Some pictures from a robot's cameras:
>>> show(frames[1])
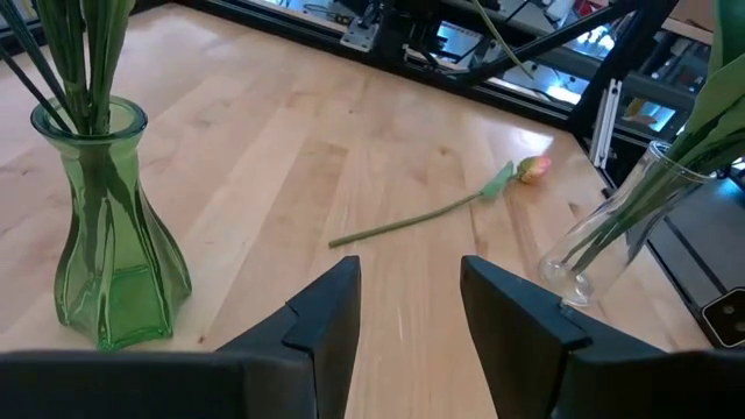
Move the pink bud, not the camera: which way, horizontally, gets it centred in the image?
left
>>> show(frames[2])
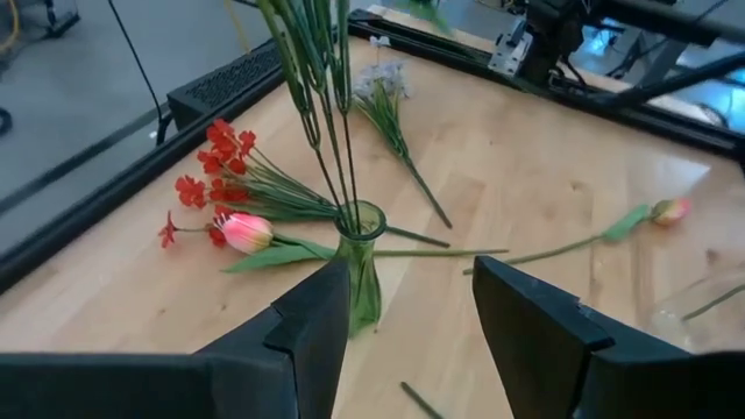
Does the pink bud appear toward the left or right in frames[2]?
left
